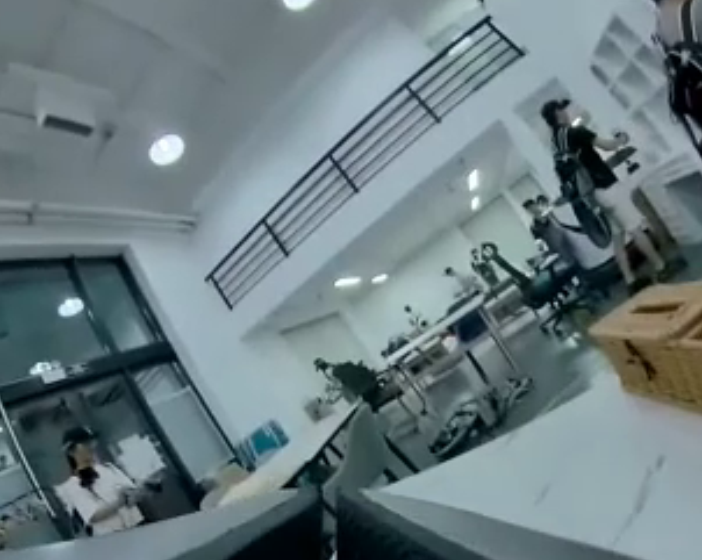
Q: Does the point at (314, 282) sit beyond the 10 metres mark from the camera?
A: No.
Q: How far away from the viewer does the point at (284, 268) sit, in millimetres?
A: 5616 millimetres.
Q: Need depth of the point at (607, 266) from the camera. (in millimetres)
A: 3206 millimetres.
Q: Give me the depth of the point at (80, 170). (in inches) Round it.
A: 193 inches.
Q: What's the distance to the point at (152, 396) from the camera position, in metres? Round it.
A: 4.35 metres.
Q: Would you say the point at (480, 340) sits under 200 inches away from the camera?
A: Yes.
